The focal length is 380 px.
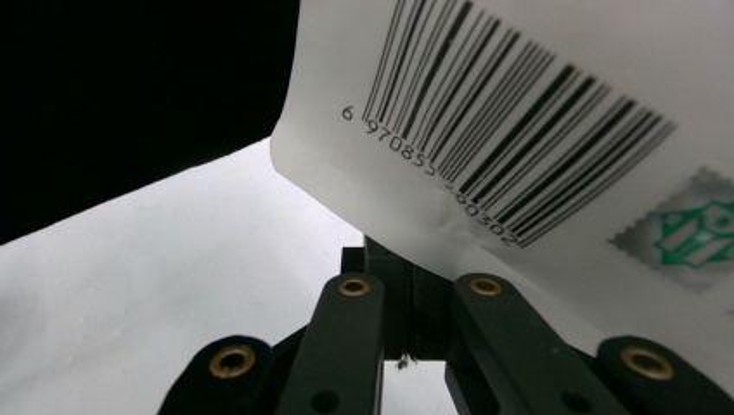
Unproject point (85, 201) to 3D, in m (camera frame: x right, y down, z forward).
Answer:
(-0.244, -0.006, 0.326)

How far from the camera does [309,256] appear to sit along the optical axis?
252 mm

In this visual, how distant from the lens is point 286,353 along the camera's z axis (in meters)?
0.07

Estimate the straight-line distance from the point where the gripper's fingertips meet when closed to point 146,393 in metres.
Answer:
0.17

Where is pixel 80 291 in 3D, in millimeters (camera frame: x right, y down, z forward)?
(-188, 55, 246)

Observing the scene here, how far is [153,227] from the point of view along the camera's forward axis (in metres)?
0.29

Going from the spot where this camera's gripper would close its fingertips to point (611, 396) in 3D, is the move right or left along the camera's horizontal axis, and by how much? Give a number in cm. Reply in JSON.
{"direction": "right", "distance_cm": 2.4}

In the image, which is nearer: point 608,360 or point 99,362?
point 608,360

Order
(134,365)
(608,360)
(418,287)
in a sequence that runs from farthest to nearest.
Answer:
(134,365) > (418,287) > (608,360)

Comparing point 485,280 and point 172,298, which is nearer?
point 485,280

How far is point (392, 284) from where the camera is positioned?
9.0 cm

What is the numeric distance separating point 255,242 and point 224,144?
161mm

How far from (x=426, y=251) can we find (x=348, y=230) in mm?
180

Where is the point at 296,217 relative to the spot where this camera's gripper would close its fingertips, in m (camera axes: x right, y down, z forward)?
(-0.061, -0.002, 0.173)

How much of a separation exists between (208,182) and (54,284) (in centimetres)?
13.0

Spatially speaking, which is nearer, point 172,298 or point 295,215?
point 172,298

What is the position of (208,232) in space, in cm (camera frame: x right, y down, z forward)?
(-11.7, 1.8, 28.0)

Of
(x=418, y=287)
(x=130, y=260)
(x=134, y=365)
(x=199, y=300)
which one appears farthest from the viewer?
(x=130, y=260)

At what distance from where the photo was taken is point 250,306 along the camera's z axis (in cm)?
22.5

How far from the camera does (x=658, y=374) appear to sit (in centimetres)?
5.7

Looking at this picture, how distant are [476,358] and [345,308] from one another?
2.4 cm

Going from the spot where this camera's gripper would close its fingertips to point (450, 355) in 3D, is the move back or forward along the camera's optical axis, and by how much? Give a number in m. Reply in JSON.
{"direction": "back", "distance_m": 0.033}

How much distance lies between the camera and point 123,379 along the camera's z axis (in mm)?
196

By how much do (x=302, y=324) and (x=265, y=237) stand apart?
8.1 cm

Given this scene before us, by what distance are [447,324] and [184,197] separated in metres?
0.29

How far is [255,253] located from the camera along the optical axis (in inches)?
10.19

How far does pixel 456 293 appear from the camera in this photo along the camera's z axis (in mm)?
74
